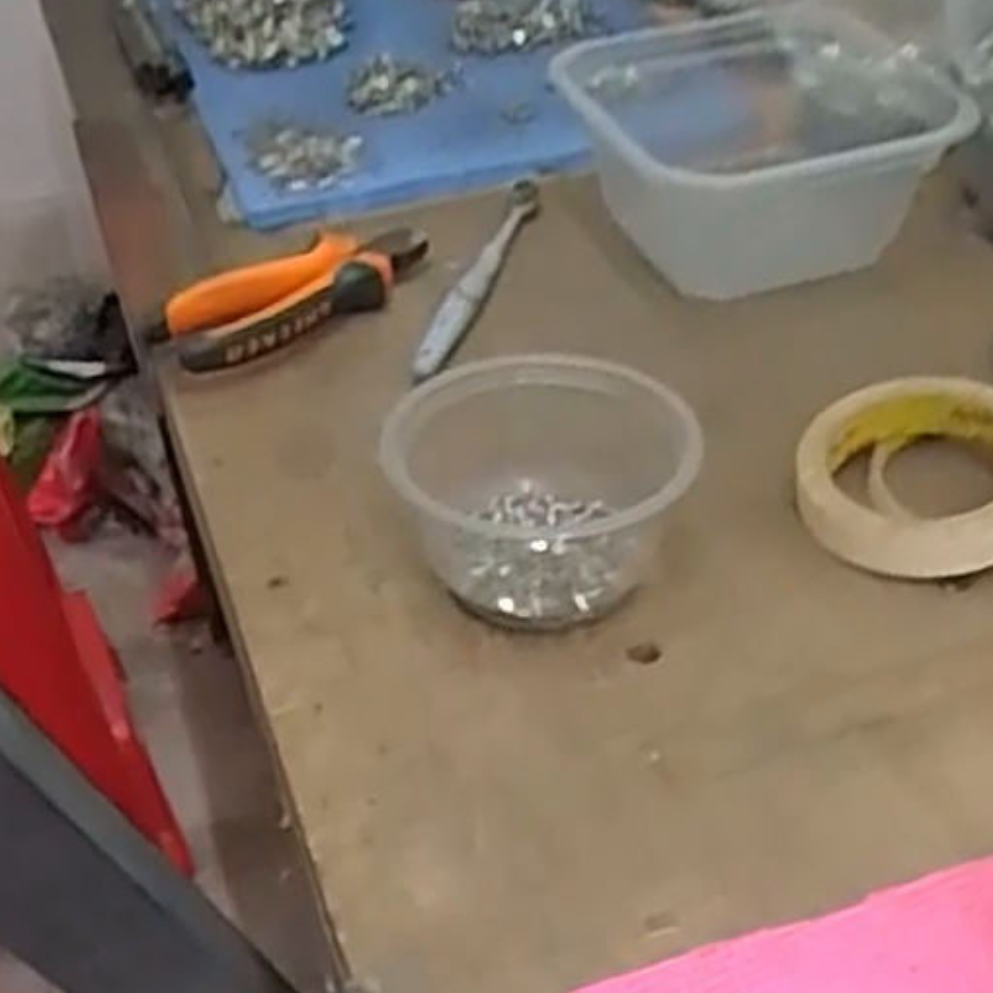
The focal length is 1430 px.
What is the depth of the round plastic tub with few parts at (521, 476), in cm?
55.4
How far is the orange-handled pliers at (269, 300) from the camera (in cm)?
69.4
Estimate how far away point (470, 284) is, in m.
0.704
